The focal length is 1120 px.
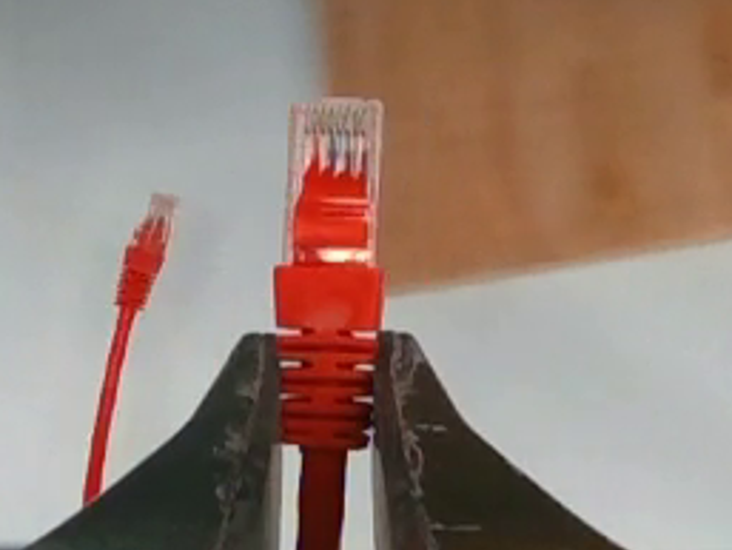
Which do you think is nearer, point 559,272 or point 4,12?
point 559,272

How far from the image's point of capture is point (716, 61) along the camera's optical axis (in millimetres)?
433

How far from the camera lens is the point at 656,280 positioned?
1.419 feet

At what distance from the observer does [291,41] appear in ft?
1.623

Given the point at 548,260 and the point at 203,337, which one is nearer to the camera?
the point at 548,260

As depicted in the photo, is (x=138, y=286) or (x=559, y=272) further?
(x=138, y=286)

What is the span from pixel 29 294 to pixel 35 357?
0.096 feet

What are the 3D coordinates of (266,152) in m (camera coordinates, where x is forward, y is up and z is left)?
(0.487, 0.054, 0.044)

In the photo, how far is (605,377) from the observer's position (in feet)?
1.411

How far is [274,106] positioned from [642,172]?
0.162m

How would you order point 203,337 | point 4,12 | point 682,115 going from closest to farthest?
1. point 682,115
2. point 203,337
3. point 4,12

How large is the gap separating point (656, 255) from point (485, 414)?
91mm

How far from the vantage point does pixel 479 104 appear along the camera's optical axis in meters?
0.457

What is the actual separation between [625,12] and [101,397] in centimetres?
27.1

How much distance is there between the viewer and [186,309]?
0.480 meters

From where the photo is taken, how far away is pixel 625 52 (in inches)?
17.45

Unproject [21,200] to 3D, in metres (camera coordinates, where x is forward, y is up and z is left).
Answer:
(0.513, 0.035, 0.160)

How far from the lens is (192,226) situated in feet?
1.601

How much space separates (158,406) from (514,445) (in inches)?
5.97

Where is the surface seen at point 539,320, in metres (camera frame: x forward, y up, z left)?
(0.440, -0.017, -0.068)

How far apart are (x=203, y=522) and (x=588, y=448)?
357mm

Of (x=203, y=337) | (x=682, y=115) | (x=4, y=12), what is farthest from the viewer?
(x=4, y=12)

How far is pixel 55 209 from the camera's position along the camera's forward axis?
0.507m
